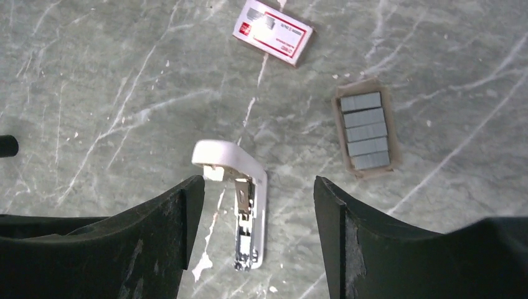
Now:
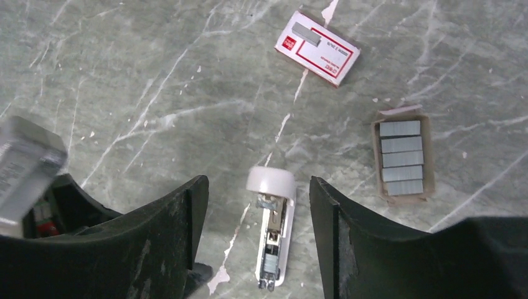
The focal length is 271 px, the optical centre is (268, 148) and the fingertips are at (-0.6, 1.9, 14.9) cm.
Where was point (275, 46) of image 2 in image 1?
[233, 33]
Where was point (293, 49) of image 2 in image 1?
[250, 34]
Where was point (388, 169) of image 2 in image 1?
[353, 144]
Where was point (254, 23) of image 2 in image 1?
[215, 15]
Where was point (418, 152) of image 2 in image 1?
[381, 124]
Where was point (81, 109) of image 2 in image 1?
[64, 112]
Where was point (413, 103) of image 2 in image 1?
[372, 76]
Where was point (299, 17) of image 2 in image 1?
[253, 3]
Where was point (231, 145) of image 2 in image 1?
[203, 133]
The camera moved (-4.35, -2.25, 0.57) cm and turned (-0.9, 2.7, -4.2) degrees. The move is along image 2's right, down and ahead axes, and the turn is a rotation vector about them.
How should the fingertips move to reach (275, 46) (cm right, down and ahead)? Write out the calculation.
In image 1: (233, 33)
Lens distortion: small
Without the rotation = (233, 33) rotated by (0.9, -2.7, 4.2) degrees = (228, 24)
Disparity in x = 228 - 275 = -47 px
Pixels from centre = 228 - 268 = -40 px
Depth = (focal length * move right - pixels from centre * move ahead) / disparity = (271 * (-4.35) - (-40) * 0.57) / (-47) = (-1178.85 - (-22.8)) / (-47) = -1156.05 / (-47) = 24.6 cm
Right of the camera = (x - centre x) * depth / focal length = (275 - 268) * 24.6 / 271 = 0.6 cm
Down from the camera = (y - centre y) * depth / focal length = (46 - 148) * 24.6 / 271 = -9.3 cm
Offset = (right, down, depth) - fingertips = (0.6, -9.3, 24.6) - (-0.6, 1.9, 14.9) = (1.2, -11.2, 9.7) cm
Is that point where the fingertips would close? no
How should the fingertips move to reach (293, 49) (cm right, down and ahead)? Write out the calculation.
In image 1: (250, 34)
Lens distortion: small
Without the rotation = (250, 34) rotated by (0.9, -2.7, 4.2) degrees = (246, 27)
Disparity in x = 246 - 293 = -47 px
Pixels from centre = 246 - 268 = -22 px
Depth = (focal length * move right - pixels from centre * move ahead) / disparity = (271 * (-4.35) - (-22) * 0.57) / (-47) = (-1178.85 - (-12.54)) / (-47) = -1166.31 / (-47) = 24.8 cm
Right of the camera = (x - centre x) * depth / focal length = (293 - 268) * 24.8 / 271 = 2.3 cm
Down from the camera = (y - centre y) * depth / focal length = (49 - 148) * 24.8 / 271 = -9.1 cm
Offset = (right, down, depth) - fingertips = (2.3, -9.1, 24.8) - (-0.6, 1.9, 14.9) = (2.9, -11.0, 9.9) cm
Is that point where the fingertips would close? no
